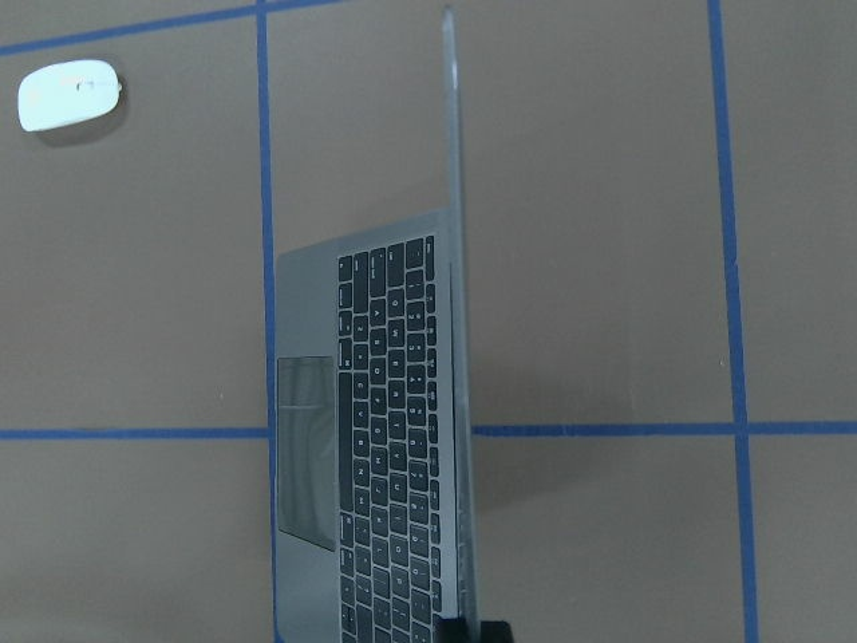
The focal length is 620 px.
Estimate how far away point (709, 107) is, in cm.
50.6
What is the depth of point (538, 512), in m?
0.523
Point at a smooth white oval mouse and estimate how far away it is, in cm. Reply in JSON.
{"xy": [70, 93], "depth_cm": 61.1}
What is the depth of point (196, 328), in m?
0.592
